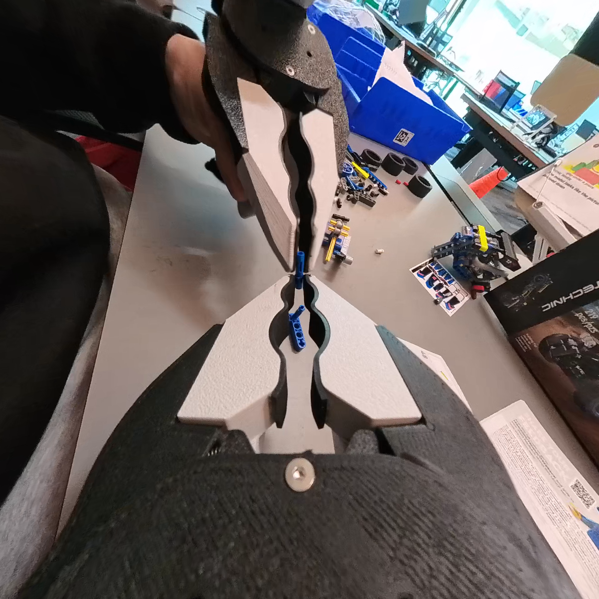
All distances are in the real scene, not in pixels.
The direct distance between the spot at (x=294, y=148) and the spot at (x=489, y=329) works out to 34.8 cm.
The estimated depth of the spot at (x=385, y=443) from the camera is 6.0 cm.
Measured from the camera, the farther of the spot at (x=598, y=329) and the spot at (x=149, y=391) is the spot at (x=598, y=329).
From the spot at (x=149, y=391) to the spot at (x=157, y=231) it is 18.0 cm.
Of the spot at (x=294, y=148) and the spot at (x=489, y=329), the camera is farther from the spot at (x=489, y=329).
